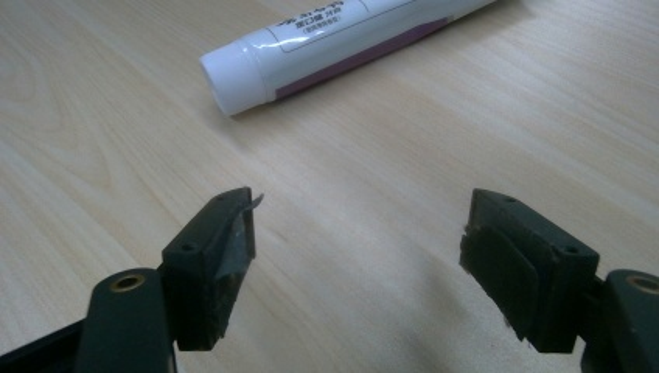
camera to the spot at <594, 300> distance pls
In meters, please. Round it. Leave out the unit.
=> 0.06
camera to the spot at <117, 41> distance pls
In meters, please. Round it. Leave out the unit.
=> 0.19
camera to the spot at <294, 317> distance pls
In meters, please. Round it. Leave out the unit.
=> 0.12
